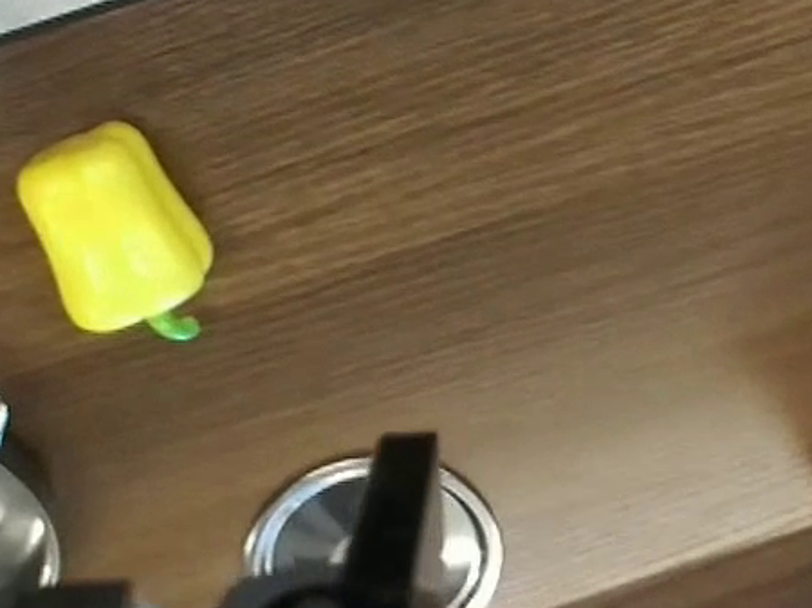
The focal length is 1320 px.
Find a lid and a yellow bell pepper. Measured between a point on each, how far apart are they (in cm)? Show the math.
Lid: at (305, 522), depth ~ 50.0 cm
Yellow bell pepper: at (129, 251), depth ~ 38.6 cm
Gap across the image ~ 9.9 cm
Depth gap = 50.0 - 38.6 = 11.4 cm
Straight-line distance = sqrt(gap across the image**2 + depth gap**2) = sqrt(9.9**2 + 11.4**2) = 15.1 cm
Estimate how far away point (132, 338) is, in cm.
45.0
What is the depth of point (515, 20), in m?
0.417
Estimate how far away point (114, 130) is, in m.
0.395
